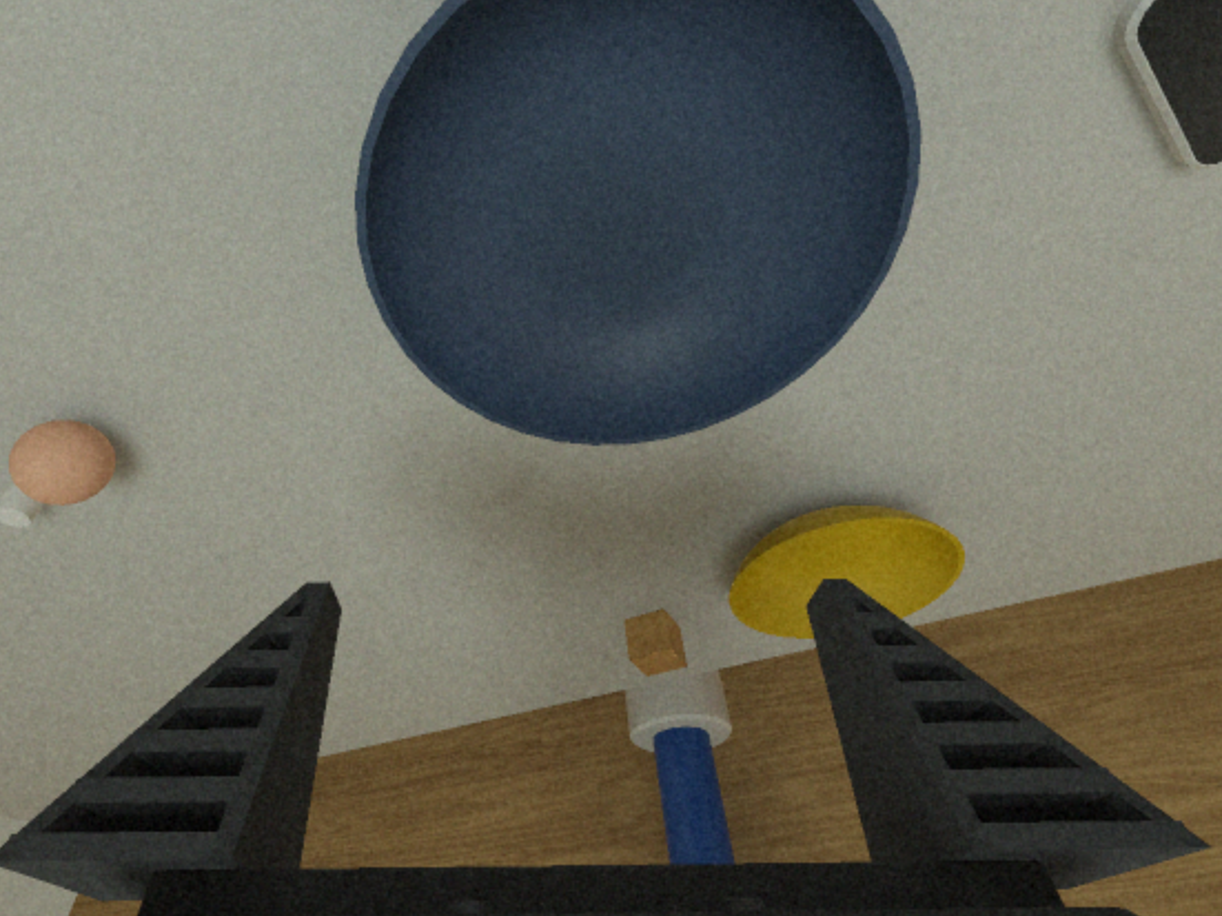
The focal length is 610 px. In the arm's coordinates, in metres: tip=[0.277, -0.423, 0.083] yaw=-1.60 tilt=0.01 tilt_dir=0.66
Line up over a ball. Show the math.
Ball: pixel (60, 462)
Spot straight below the gripper: (553, 242)
Offset right in the picture ≈ -0.215 m
Offset up in the picture ≈ -0.090 m
Picture right, in the arm's axes = (cos(yaw), sin(yaw)) = (cos(-1.60), sin(-1.60)) = (-0.029, -1.000)
Picture up, in the arm's axes = (-sin(yaw), cos(yaw)) = (1.000, -0.029)
Move = offset right × picture right + offset up × picture up = -0.215 × (-0.029, -1.000) + (-0.090) × (1.000, -0.029) = (-0.084, 0.218) m
New position = tip + move = (0.277, -0.423) + (-0.084, 0.218) = (0.193, -0.205) m
Length of the move = √((-0.084)² + 0.218²) = 0.234 m
Lined up to begin with (within 0.02 m)? 0.234 ≥ 0.02, so no
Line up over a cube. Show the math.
Cube: pixel (655, 644)
Spot straight below the gripper: (553, 242)
Offset right in the picture ≈ 0.076 m
Offset up in the picture ≈ -0.279 m
Picture right, in the arm's axes = (cos(yaw), sin(yaw)) = (cos(-1.60), sin(-1.60)) = (-0.029, -1.000)
Picture up, in the arm's axes = (-sin(yaw), cos(yaw)) = (1.000, -0.029)
Move = offset right × picture right + offset up × picture up = 0.076 × (-0.029, -1.000) + (-0.279) × (1.000, -0.029) = (-0.281, -0.068) m
New position = tip + move = (0.277, -0.423) + (-0.281, -0.068) = (-0.004, -0.491) m
Length of the move = √((-0.281)² + (-0.068)²) = 0.289 m
Lined up to begin with (within 0.02 m)? 0.289 ≥ 0.02, so no
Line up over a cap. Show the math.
Cap: pixel (16, 509)
Spot straight below the gripper: (553, 242)
Offset right in the picture ≈ -0.275 m
Offset up in the picture ≈ -0.143 m
Picture right, in the arm's axes = (cos(yaw), sin(yaw)) = (cos(-1.60), sin(-1.60)) = (-0.029, -1.000)
Picture up, in the arm's axes = (-sin(yaw), cos(yaw)) = (1.000, -0.029)
Move = offset right × picture right + offset up × picture up = -0.275 × (-0.029, -1.000) + (-0.143) × (1.000, -0.029) = (-0.135, 0.279) m
New position = tip + move = (0.277, -0.423) + (-0.135, 0.279) = (0.142, -0.144) m
Length of the move = √((-0.135)² + 0.279²) = 0.310 m
Lined up to begin with (within 0.02 m)? 0.310 ≥ 0.02, so no
